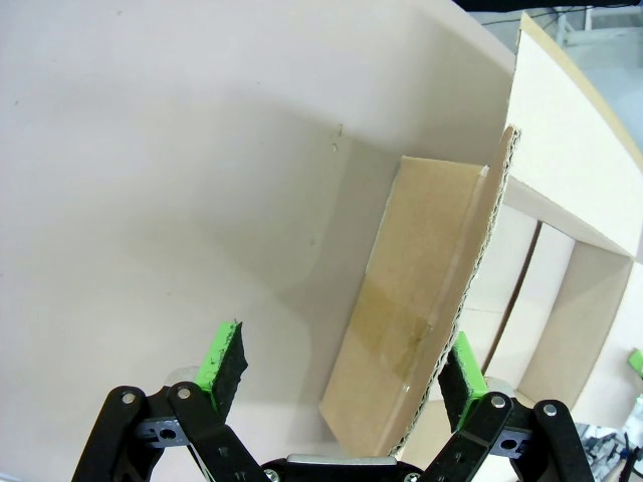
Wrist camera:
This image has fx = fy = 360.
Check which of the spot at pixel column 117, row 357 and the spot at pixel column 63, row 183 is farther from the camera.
spot at pixel column 117, row 357
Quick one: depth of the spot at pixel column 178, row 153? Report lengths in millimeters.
237
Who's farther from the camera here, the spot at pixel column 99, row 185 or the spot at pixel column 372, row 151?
spot at pixel column 372, row 151
